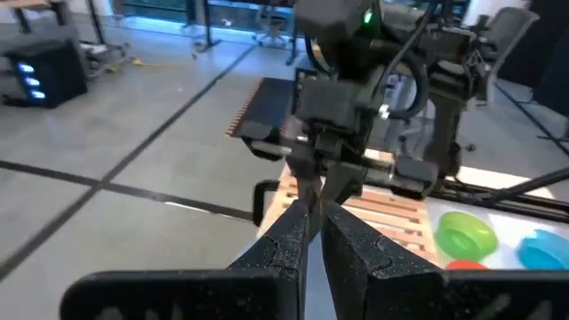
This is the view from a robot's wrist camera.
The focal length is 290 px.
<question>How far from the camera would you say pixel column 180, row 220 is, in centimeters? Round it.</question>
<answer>171cm.</answer>
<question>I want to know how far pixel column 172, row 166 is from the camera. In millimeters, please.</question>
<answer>It's 2120mm away.</answer>
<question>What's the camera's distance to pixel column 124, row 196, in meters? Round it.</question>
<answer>Depth: 1.84m.</answer>
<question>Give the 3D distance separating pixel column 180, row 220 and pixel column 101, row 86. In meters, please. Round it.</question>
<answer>I get 2.34m.</answer>
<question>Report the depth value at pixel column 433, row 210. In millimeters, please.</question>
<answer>744mm from the camera.</answer>
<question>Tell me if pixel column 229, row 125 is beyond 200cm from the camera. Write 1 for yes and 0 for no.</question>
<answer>1</answer>
